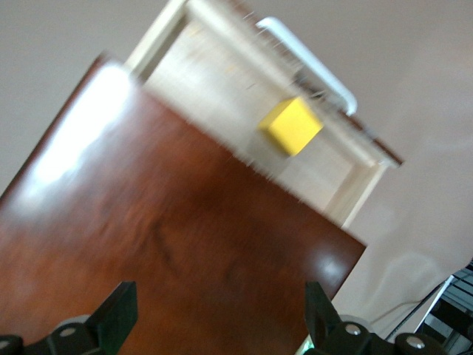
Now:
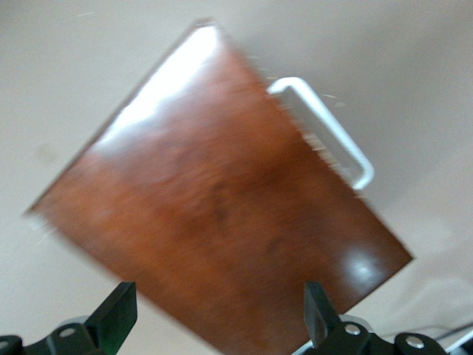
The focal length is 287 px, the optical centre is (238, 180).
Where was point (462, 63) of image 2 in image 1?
[360, 62]
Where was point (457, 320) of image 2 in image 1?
[419, 291]
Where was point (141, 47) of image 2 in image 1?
[48, 96]
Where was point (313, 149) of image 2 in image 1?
[246, 164]
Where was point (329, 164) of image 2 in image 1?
[266, 175]
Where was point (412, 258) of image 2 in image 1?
[365, 246]
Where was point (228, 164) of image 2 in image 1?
[162, 198]
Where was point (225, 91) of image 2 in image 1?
[141, 124]
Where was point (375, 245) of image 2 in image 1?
[329, 244]
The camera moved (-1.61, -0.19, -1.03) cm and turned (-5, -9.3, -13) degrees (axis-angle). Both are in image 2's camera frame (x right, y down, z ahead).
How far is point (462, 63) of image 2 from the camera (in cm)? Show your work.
Same point in image 1: (360, 62)
Lens distortion: small
With the camera's turn undone = (360, 62) rotated by (5, 9.3, 13) degrees = (457, 59)
Shift in x = 457 - 462 = -5 px, too small to triangulate
Estimated depth ≈ 47.4 cm
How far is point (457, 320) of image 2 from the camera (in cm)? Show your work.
Same point in image 1: (419, 291)
Lens distortion: small
With the camera's turn undone = (419, 291) rotated by (5, 9.3, 13) degrees = (452, 320)
Shift in x = 452 - 457 = -5 px, too small to triangulate
Estimated depth ≈ 63.5 cm
